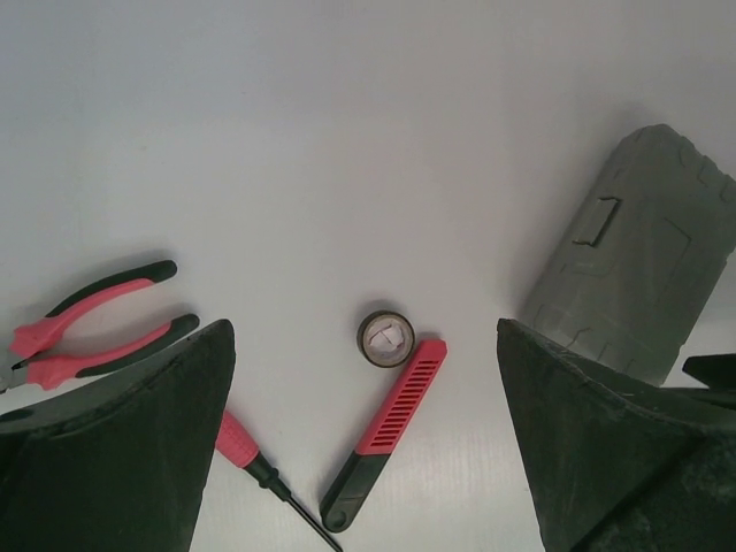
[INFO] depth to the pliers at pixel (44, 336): 28 cm
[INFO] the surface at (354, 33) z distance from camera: 34 cm
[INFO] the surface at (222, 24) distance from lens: 32 cm
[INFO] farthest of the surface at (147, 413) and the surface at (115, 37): the surface at (115, 37)
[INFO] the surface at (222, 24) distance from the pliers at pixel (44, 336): 24 cm
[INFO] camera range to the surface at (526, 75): 37 cm
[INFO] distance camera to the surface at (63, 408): 8 cm
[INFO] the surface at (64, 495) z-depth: 7 cm
